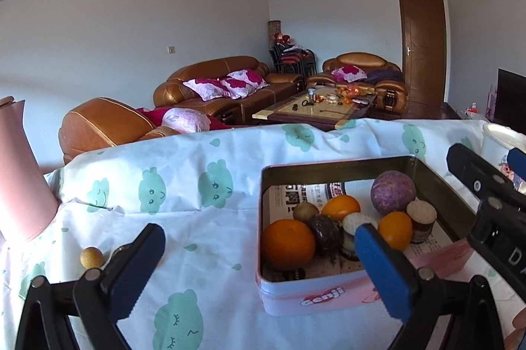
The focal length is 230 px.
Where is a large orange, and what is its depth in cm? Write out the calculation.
Location: (287, 241)
Edge pixels: (260, 247), (315, 242)
Span in pixels = sqrt((315 - 260)**2 + (247 - 242)**2) = 55 px
Physical span ~ 4.3 cm
Depth = focal length * physical span / span in pixels = 230 * 4.3 / 55 = 18.0 cm
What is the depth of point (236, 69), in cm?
312.7
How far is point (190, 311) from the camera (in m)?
0.15
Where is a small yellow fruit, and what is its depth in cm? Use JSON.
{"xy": [92, 258], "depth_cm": 17.4}
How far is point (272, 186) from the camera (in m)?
0.27
